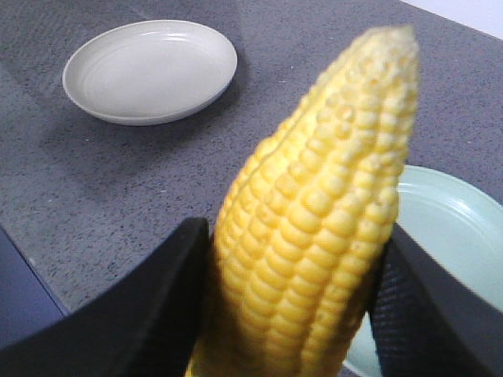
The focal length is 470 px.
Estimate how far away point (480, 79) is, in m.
0.56
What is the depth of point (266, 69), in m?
0.60
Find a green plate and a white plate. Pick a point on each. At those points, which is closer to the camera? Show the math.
Green plate: pixel (461, 245), depth ≈ 39.3 cm
White plate: pixel (148, 70), depth ≈ 59.6 cm
Depths: 39.3 < 59.6
Closer: green plate
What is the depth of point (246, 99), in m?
0.56
